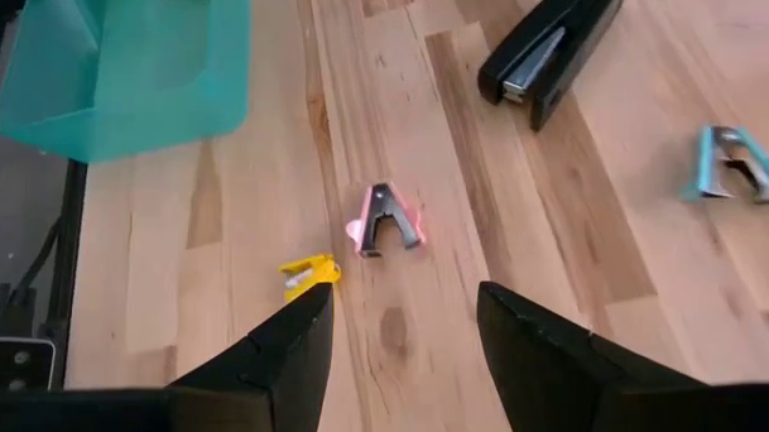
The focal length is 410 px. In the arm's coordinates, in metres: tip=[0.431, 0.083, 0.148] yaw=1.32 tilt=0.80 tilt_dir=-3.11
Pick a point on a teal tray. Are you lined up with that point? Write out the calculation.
Teal tray: pixel (125, 84)
Spot straight below the gripper: (462, 355)
Error right in the image ≈ -0.298 m
Error up in the image ≈ 0.257 m
Image right, in the arm's axes = (cos(yaw), sin(yaw)) = (cos(1.32), sin(1.32)) = (0.248, 0.969)
Image up, in the arm's axes = (-sin(yaw), cos(yaw)) = (-0.969, 0.248)
Move = error right × image right + error up × image up = -0.298 × (0.248, 0.969) + 0.257 × (-0.969, 0.248) = (-0.323, -0.225) m
Target = tip + move = (0.431, 0.083) + (-0.323, -0.225) = (0.108, -0.142) m
Length of the move = √((-0.323)² + (-0.225)²) = 0.394 m
Lined up (within 0.02 m)? 0.394 ≥ 0.02, so no
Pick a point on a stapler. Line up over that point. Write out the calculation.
Stapler: pixel (539, 56)
Spot straight below the gripper: (462, 355)
Error right in the image ≈ 0.070 m
Error up in the image ≈ 0.187 m
Image right, in the arm's axes = (cos(yaw), sin(yaw)) = (cos(1.32), sin(1.32)) = (0.248, 0.969)
Image up, in the arm's axes = (-sin(yaw), cos(yaw)) = (-0.969, 0.248)
Move = error right × image right + error up × image up = 0.070 × (0.248, 0.969) + 0.187 × (-0.969, 0.248) = (-0.164, 0.114) m
Target = tip + move = (0.431, 0.083) + (-0.164, 0.114) = (0.267, 0.197) m
Length of the move = √((-0.164)² + 0.114²) = 0.200 m
Lined up already (within 0.02 m)? 0.200 ≥ 0.02, so no
